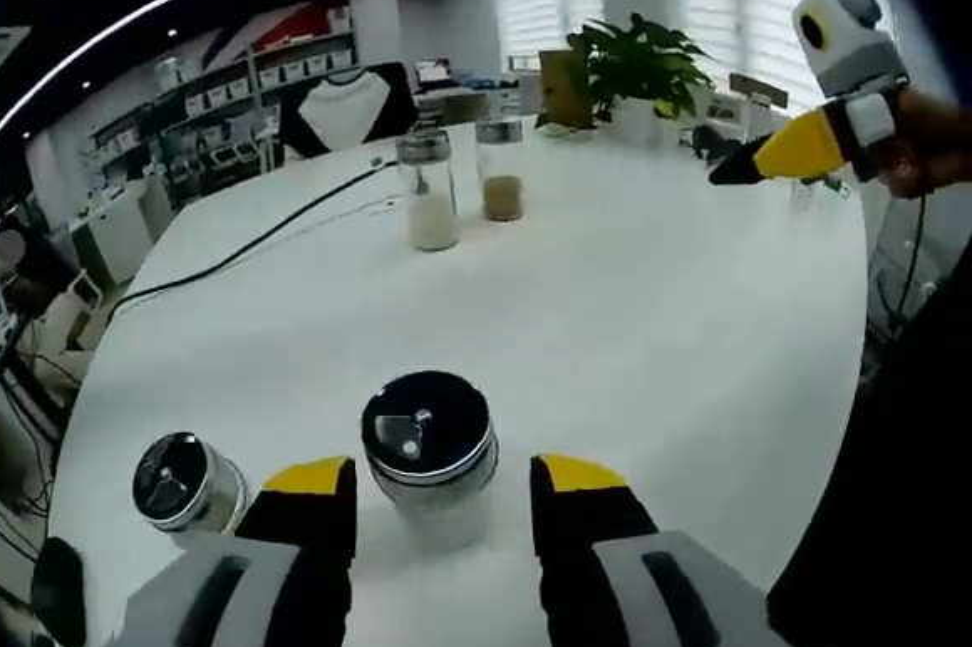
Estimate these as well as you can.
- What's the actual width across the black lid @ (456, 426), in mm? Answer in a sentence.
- It measures about 40 millimeters.
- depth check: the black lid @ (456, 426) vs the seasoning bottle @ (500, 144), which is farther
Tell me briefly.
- Probably the seasoning bottle.
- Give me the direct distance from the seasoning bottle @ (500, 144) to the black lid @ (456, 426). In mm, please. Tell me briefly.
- 342 millimeters or so.
